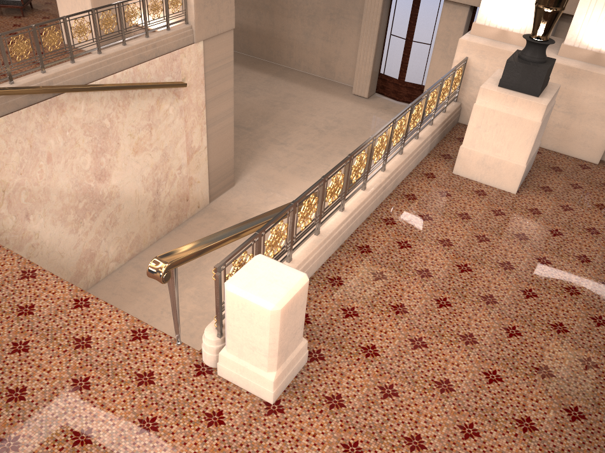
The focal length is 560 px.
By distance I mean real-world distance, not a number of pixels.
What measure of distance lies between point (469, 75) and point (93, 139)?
16.1 feet

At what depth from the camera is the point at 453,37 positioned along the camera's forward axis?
45.1 feet

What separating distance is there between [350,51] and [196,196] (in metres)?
7.54

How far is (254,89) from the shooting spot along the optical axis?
1544 cm

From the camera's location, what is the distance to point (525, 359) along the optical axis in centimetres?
400

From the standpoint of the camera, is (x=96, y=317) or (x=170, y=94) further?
(x=170, y=94)

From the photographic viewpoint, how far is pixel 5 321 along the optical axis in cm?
392

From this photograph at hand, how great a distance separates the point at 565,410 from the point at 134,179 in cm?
694

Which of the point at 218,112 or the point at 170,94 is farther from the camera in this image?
the point at 218,112

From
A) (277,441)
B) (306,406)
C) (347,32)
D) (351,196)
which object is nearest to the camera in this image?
(277,441)

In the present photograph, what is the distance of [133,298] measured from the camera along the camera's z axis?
8.50 metres

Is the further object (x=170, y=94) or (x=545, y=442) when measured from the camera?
(x=170, y=94)

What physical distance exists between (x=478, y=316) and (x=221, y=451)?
7.46ft

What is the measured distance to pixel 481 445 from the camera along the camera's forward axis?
11.0ft

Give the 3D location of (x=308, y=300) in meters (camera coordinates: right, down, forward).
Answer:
(0.05, 0.58, 4.36)

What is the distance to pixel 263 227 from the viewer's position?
374cm

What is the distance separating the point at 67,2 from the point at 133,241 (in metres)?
3.47

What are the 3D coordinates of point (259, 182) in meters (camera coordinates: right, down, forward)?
(-0.88, -0.88, 11.56)

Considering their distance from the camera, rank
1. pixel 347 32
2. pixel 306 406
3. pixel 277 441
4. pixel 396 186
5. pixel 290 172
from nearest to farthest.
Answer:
pixel 277 441 → pixel 306 406 → pixel 396 186 → pixel 290 172 → pixel 347 32

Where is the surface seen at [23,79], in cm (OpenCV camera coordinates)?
(-321, -168, 671)

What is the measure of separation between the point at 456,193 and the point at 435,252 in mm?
1122

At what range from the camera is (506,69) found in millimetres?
5625

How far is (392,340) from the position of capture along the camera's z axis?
406cm
